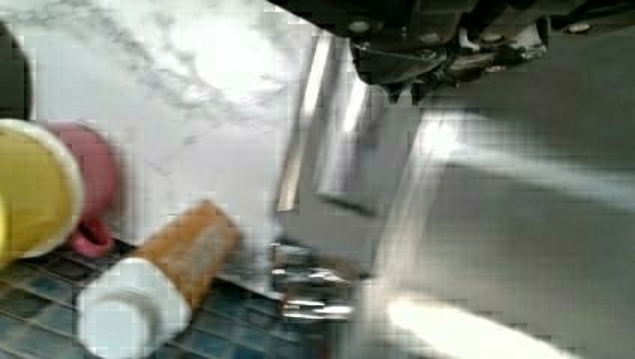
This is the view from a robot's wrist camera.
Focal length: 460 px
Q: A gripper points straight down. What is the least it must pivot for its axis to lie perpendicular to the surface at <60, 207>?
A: 82°
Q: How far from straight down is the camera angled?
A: 10°
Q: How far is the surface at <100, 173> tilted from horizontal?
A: 89°
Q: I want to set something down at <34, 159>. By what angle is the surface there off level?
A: 80°
